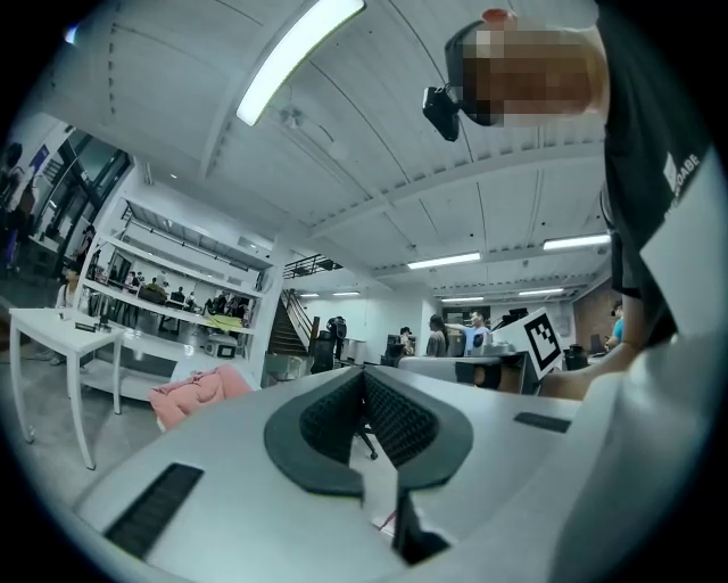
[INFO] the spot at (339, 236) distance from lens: 303cm
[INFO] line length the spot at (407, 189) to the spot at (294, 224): 190cm
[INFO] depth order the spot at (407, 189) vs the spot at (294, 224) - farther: the spot at (294, 224)
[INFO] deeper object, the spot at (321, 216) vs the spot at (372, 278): the spot at (372, 278)
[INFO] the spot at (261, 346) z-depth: 203cm
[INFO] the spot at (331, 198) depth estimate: 216cm
